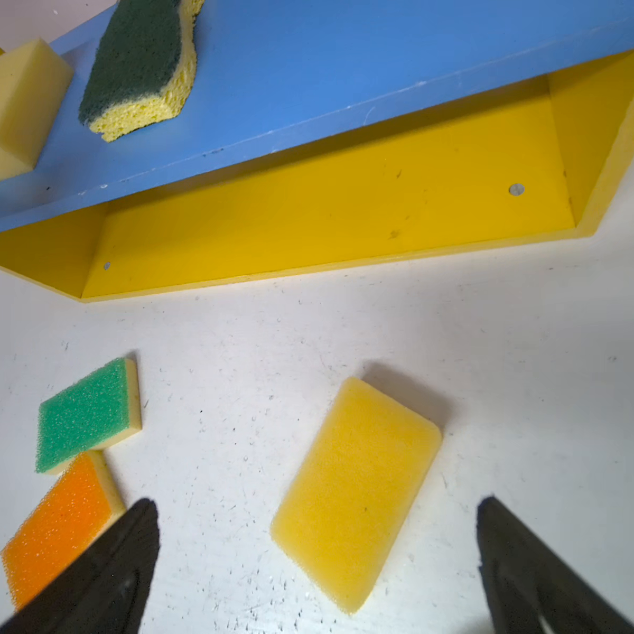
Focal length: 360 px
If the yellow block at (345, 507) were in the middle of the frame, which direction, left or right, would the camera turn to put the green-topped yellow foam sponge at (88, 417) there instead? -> left
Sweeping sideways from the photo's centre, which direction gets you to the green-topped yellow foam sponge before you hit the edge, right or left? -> left
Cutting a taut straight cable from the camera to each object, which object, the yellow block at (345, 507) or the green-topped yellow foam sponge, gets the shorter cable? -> the yellow block
